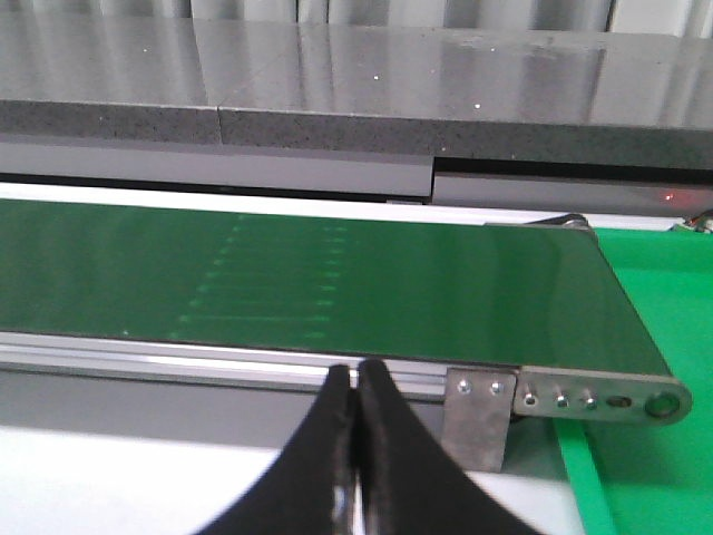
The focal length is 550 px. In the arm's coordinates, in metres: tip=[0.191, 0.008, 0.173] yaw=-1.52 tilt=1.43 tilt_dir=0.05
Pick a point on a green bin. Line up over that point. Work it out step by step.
Green bin: at (657, 313)
Going straight down, the gripper lands: below the picture
Offset right in the picture ~ 0.225 m
Offset up in the picture ~ 0.261 m
Picture right, in the arm's axes = (cos(yaw), sin(yaw)) = (cos(-1.52), sin(-1.52)) = (0.051, -0.999)
Picture up, in the arm's axes = (-sin(yaw), cos(yaw)) = (0.999, 0.051)
Move = offset right * picture right + offset up * picture up = 0.225 * (0.051, -0.999) + 0.261 * (0.999, 0.051) = (0.272, -0.211) m
New position = tip + move = (0.191, 0.008) + (0.272, -0.211) = (0.463, -0.203) m
Length of the move = sqrt(0.272**2 + (-0.211)**2) = 0.344 m
Already lined up (within 0.02 m)? 0.344 >= 0.02, so no
